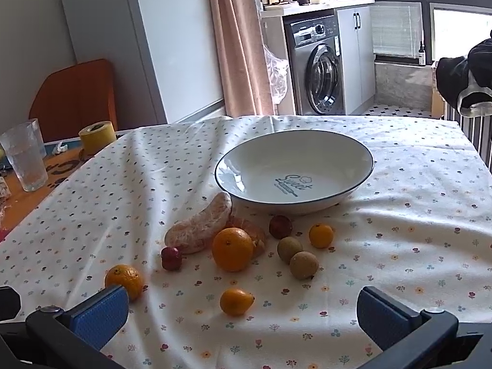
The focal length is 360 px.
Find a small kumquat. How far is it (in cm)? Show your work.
Location: (236, 301)
Endpoints: (221, 296), (248, 308)
Apparent span = √((248 - 221)² + (308 - 296)²) = 30 px
True span ≈ 2.6 cm
Distance from the camera = focal length · true span / apparent span = 360 · 2.6 / 30 = 31.2 cm
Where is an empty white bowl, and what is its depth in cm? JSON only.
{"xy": [294, 173], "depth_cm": 50.6}
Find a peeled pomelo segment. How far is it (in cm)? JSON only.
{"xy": [201, 223], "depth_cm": 39.7}
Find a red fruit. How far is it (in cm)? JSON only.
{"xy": [171, 258], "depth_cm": 37.2}
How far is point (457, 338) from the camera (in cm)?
7.4
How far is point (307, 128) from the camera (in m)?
0.664
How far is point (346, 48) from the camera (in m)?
2.268
